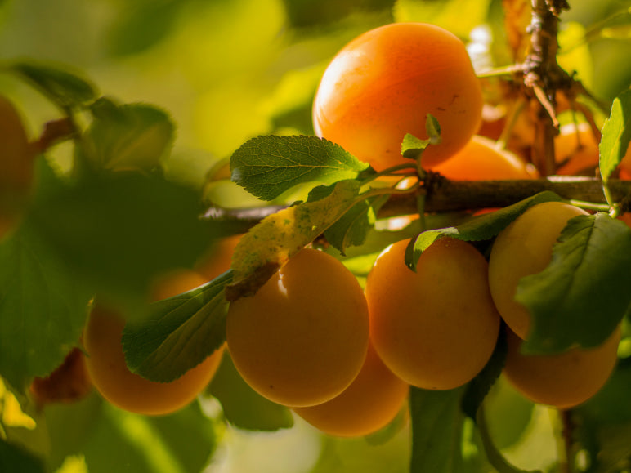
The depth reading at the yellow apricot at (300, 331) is 10 inches.
